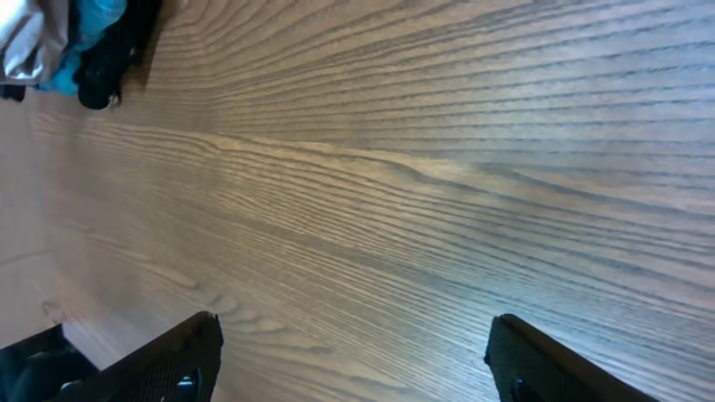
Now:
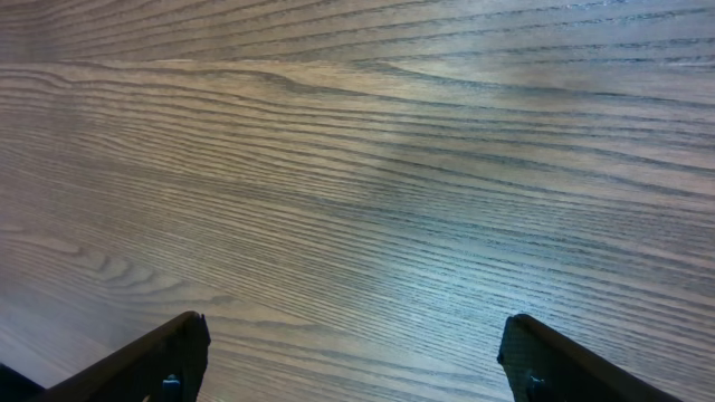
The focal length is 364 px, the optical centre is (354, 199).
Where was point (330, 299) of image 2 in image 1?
[428, 367]
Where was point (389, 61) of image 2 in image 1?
[512, 168]
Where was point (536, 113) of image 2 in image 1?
[656, 228]
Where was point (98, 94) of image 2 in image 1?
[242, 161]
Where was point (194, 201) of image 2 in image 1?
[311, 259]
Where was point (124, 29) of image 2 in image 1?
[276, 115]
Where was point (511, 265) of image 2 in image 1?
[622, 364]
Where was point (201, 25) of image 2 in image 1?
[343, 119]
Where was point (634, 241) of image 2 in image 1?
out of view
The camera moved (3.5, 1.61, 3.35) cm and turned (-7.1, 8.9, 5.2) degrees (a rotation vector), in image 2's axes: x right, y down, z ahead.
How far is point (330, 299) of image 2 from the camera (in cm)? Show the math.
In image 1: (428, 367)
Lens distortion: small
Without the rotation = (428, 367) rotated by (7.1, -8.9, -5.2) degrees = (380, 308)
Disparity in x = 380 - 330 = 50 px
Pixels from centre = 380 - 354 = 26 px
Depth = (focal length · move right - pixels from centre · move ahead) / disparity = (364 · 3.5 - 26 · 3.35) / 50 = (1274 - 87.1) / 50 = 1186.9 / 50 = 23.7 cm
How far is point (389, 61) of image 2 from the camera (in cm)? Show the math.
In image 1: (512, 168)
Lens distortion: small
Without the rotation = (512, 168) rotated by (7.1, -8.9, -5.2) degrees = (446, 113)
Disparity in x = 446 - 389 = 57 px
Pixels from centre = 446 - 354 = 92 px
Depth = (focal length · move right - pixels from centre · move ahead) / disparity = (364 · 3.5 - 92 · 3.35) / 57 = (1274 - 308.2) / 57 = 965.8 / 57 = 16.9 cm
